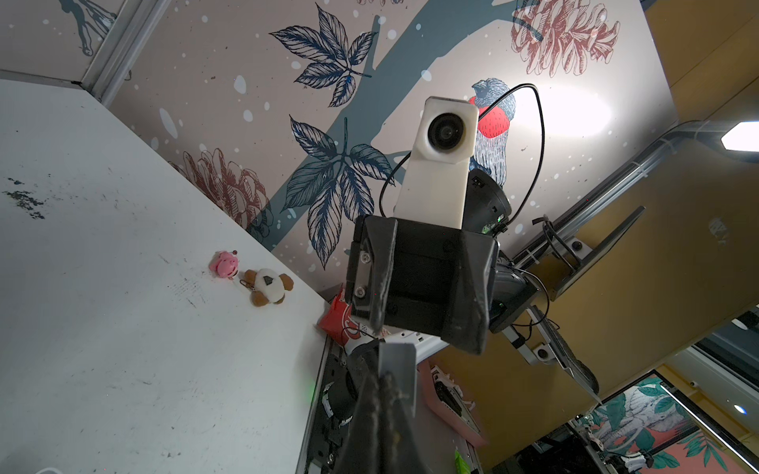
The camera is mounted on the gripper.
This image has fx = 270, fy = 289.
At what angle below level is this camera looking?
14 degrees.
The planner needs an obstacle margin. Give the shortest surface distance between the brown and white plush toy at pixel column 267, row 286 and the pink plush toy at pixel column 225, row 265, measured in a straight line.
3.2 centimetres.
